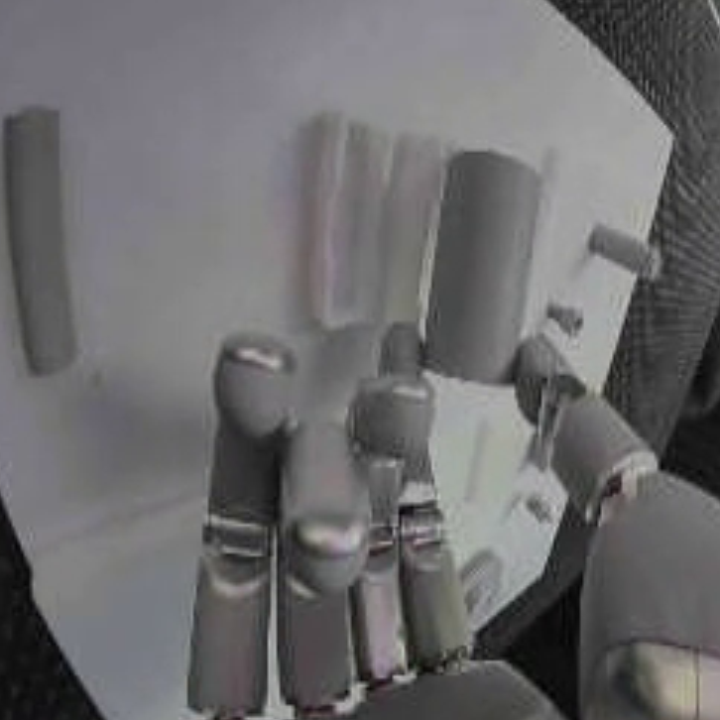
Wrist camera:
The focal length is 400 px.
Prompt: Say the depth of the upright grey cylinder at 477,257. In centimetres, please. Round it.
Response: Around 12 centimetres.

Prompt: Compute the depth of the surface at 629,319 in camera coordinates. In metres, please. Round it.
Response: The surface at 629,319 sits about 0.29 metres away.

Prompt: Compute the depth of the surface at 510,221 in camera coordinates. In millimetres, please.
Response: It's 114 millimetres away.

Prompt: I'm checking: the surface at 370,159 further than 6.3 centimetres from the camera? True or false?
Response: True.

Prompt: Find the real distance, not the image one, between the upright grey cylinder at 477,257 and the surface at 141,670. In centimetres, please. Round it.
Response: It comes to 19 centimetres.

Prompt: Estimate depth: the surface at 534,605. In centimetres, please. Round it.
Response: Approximately 42 centimetres.

